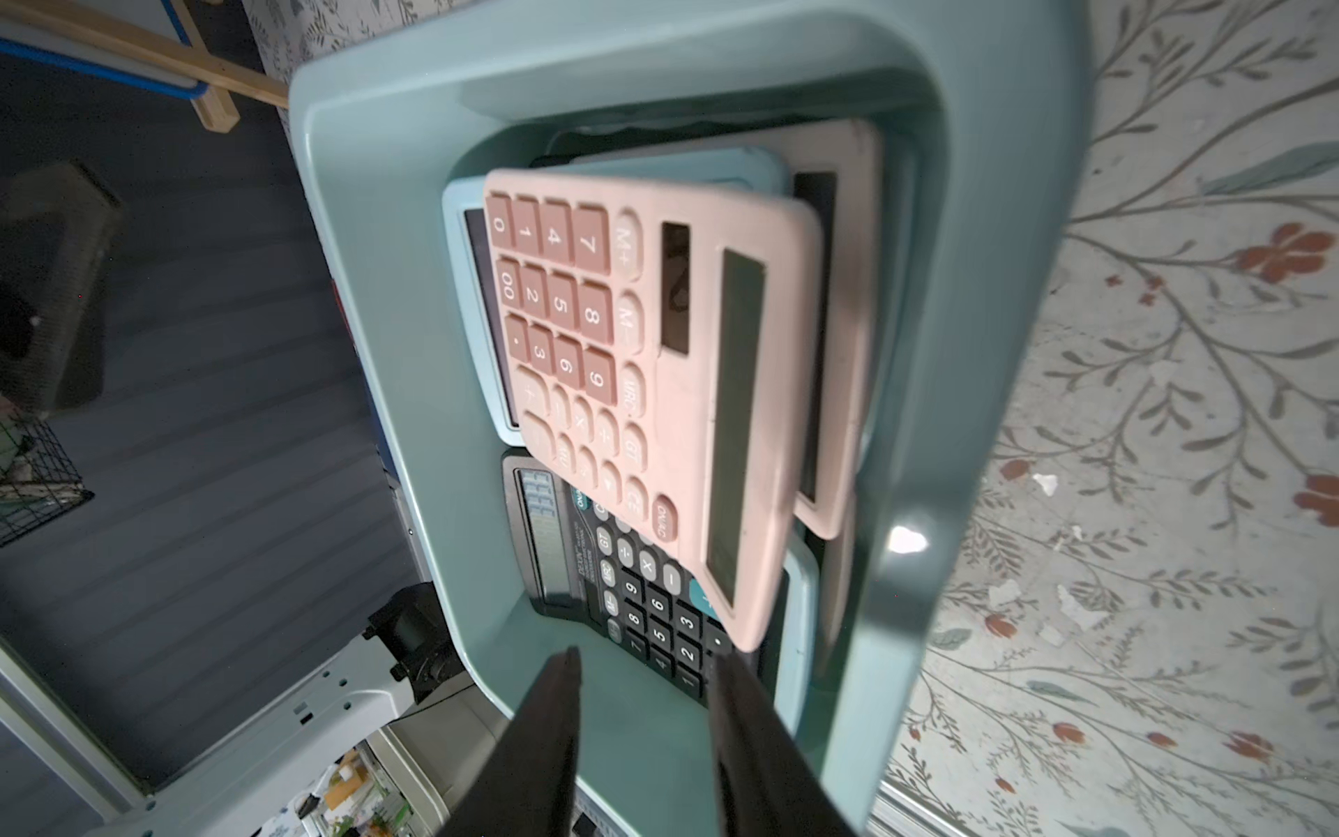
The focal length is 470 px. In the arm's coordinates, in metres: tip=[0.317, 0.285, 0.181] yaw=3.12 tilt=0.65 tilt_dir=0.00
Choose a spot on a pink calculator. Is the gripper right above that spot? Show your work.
Pink calculator: pixel (657, 283)
Going straight down, the gripper lands at: (750, 549)
Offset right in the picture: about -0.040 m
Offset up in the picture: about 0.058 m
Picture right, in the arm's axes = (cos(yaw), sin(yaw)) = (cos(3.12), sin(3.12)) = (-1.000, 0.022)
Picture up, in the arm's axes = (-sin(yaw), cos(yaw)) = (-0.022, -1.000)
Move = offset right * picture right + offset up * picture up = -0.040 * (-1.000, 0.022) + 0.058 * (-0.022, -1.000) = (0.039, -0.059) m
Goal = tip + move = (0.317, 0.285) + (0.039, -0.059) = (0.356, 0.226) m
Distance to move = sqrt(0.039^2 + (-0.059)^2) = 0.071 m
Lined up (within 0.02 m)? 0.071 >= 0.02, so no
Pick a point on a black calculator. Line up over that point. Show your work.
Black calculator: pixel (597, 577)
Going straight down, the gripper lands at: (750, 549)
Offset right in the picture: about -0.104 m
Offset up in the picture: about -0.110 m
Picture right, in the arm's axes = (cos(yaw), sin(yaw)) = (cos(3.12), sin(3.12)) = (-1.000, 0.022)
Picture up, in the arm's axes = (-sin(yaw), cos(yaw)) = (-0.022, -1.000)
Move = offset right * picture right + offset up * picture up = -0.104 * (-1.000, 0.022) + (-0.110) * (-0.022, -1.000) = (0.106, 0.108) m
Goal = tip + move = (0.317, 0.285) + (0.106, 0.108) = (0.423, 0.393) m
Distance to move = sqrt(0.106^2 + 0.108^2) = 0.151 m
Lined up before the move (within 0.02 m)? 0.151 >= 0.02, so no
